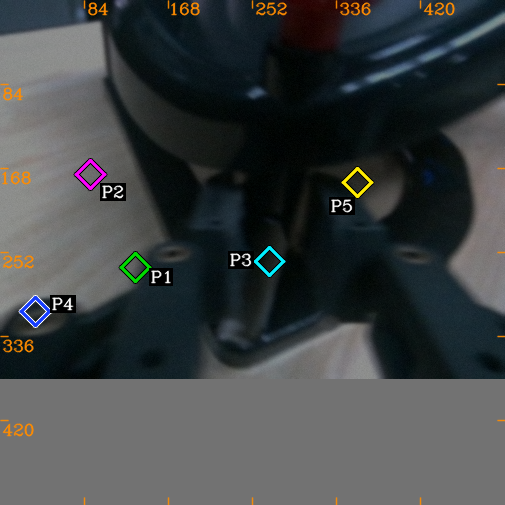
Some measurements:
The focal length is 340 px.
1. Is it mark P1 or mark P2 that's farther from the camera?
Mark P2
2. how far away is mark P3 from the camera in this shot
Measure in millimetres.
Approx. 96 millimetres
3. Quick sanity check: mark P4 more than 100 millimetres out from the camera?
No
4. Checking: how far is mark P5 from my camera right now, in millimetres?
Approx. 244 millimetres
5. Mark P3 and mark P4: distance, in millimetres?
Approx. 57 millimetres
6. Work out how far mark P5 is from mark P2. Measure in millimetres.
Approx. 178 millimetres
